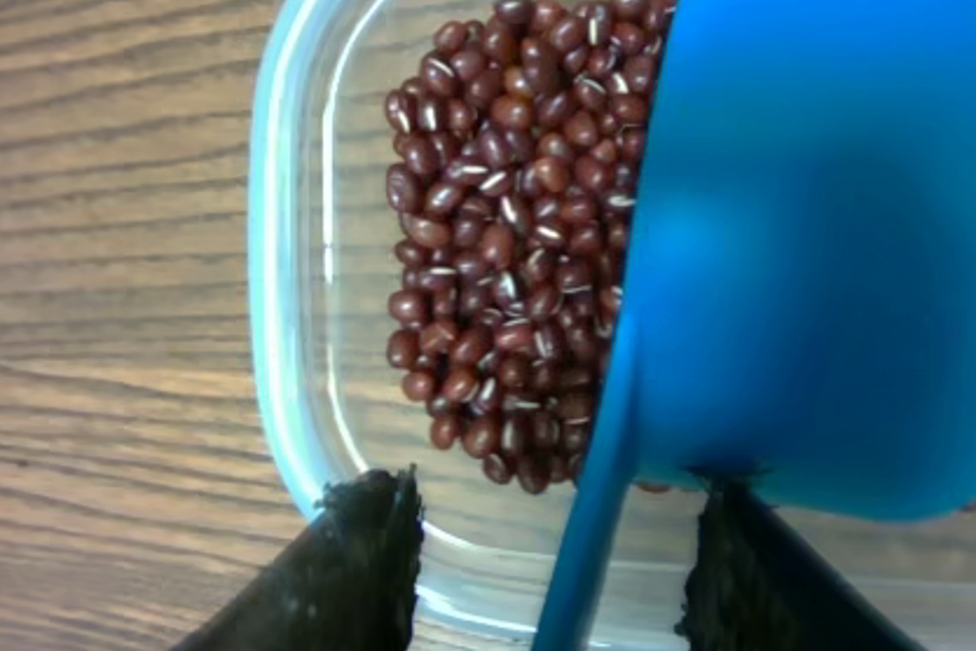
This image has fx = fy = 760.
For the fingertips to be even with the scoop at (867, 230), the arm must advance 0.010 m.
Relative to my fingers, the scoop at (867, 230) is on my right.
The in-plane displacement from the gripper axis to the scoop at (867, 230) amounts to 0.036 m to the right and 0.034 m up.
